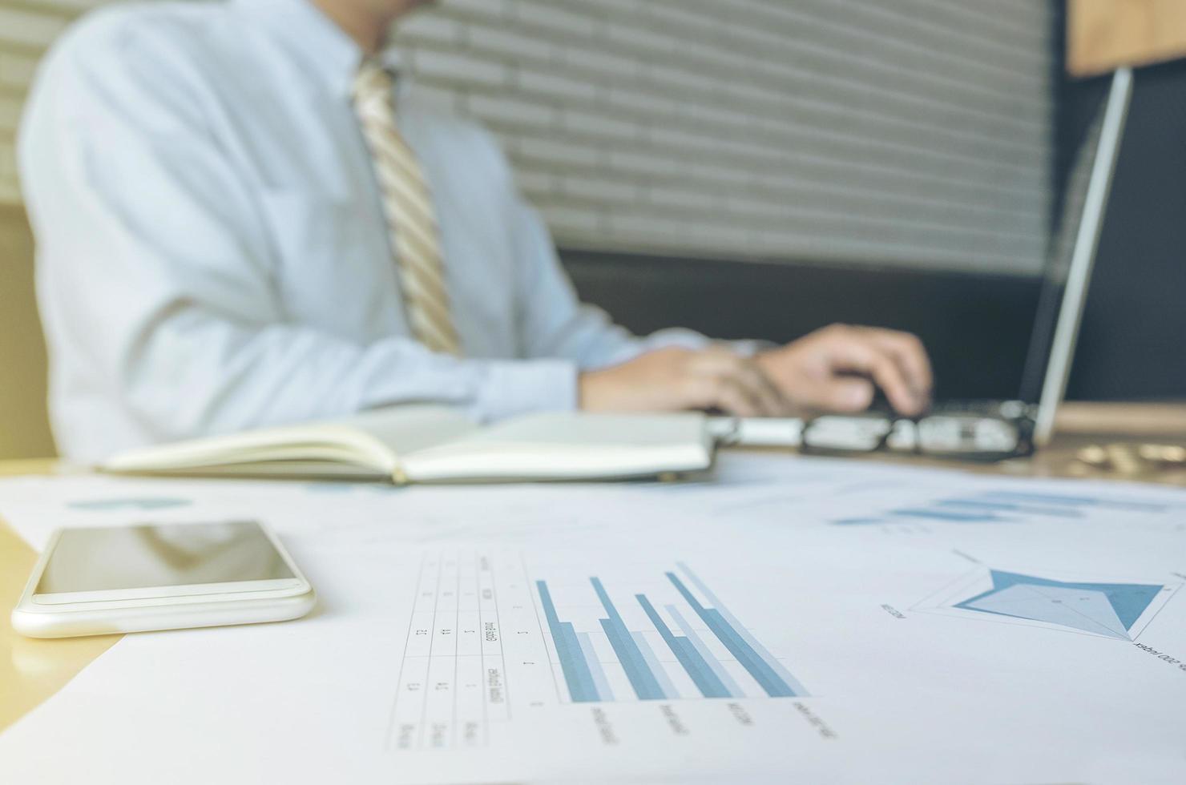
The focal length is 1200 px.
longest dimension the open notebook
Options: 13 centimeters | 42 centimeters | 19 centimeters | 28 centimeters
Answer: 28 centimeters
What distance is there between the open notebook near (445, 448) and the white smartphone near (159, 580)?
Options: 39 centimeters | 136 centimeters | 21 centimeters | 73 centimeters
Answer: 21 centimeters
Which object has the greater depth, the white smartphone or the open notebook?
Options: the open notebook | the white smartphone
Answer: the open notebook
